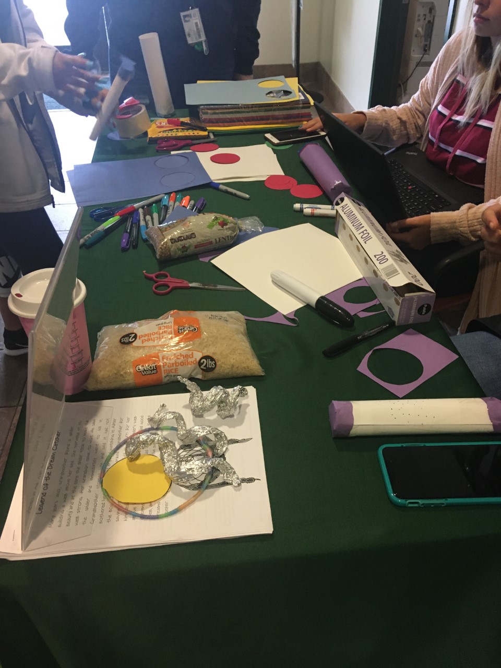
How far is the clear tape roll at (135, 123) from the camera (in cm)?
158.5
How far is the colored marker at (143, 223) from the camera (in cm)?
113.4
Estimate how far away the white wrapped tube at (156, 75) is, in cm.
167.0
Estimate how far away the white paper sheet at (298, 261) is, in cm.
101.4
